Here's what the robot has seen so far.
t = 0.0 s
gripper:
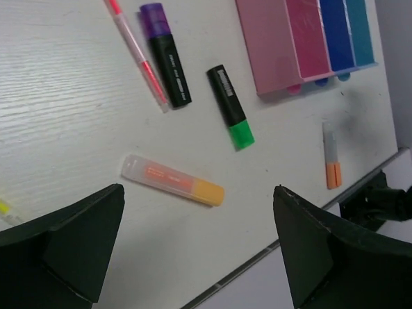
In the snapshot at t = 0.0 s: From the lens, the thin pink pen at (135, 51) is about 0.274 m away.
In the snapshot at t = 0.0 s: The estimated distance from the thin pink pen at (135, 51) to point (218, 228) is 0.218 m.
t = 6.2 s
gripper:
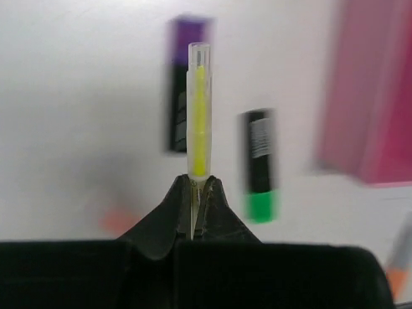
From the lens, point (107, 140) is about 0.261 m away.
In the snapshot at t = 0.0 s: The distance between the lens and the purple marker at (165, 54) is 0.281 m.
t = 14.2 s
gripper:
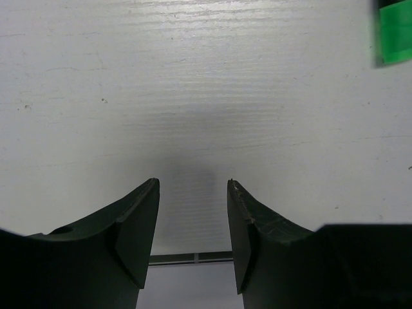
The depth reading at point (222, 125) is 0.177 m.
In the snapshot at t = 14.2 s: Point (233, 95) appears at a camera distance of 0.170 m.
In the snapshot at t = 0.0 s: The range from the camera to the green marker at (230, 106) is 0.332 m.
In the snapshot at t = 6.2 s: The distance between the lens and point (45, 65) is 0.233 m.
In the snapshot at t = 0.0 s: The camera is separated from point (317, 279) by 0.087 m.
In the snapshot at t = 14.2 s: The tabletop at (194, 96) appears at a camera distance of 0.170 m.
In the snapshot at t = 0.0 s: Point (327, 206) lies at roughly 0.474 m from the camera.
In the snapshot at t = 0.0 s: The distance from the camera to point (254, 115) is 0.374 m.
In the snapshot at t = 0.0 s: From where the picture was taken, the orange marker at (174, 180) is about 0.282 m away.
